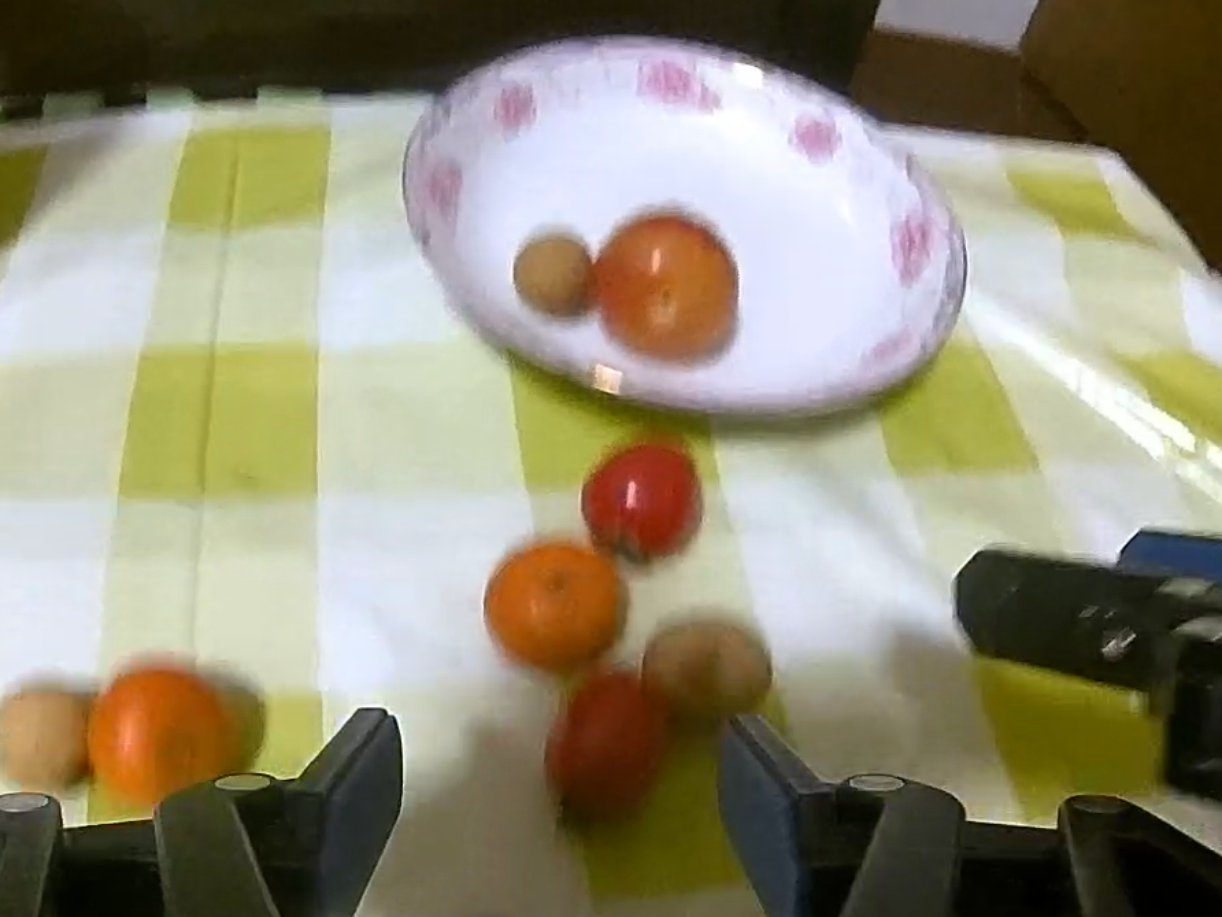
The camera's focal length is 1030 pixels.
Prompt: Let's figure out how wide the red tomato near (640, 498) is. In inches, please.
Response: Around 1.2 inches across.

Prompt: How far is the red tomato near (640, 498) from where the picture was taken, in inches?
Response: Looks like 10.2 inches.

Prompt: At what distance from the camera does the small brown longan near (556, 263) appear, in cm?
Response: About 29.5 centimeters from the camera.

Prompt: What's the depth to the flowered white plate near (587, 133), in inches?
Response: Close to 14.3 inches.

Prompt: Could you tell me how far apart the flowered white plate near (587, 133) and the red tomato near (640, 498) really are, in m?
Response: Best guess: 0.173 meters.

